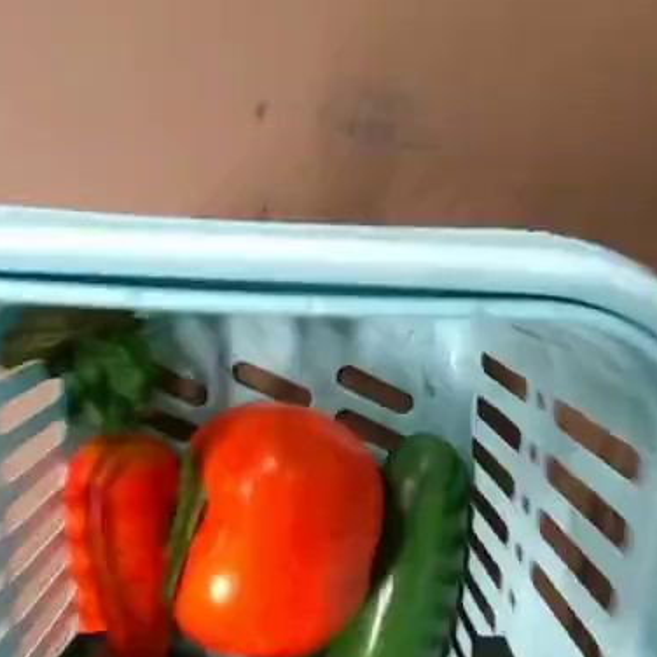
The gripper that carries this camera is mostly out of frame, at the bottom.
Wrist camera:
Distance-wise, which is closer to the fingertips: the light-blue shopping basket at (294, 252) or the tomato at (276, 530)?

tomato

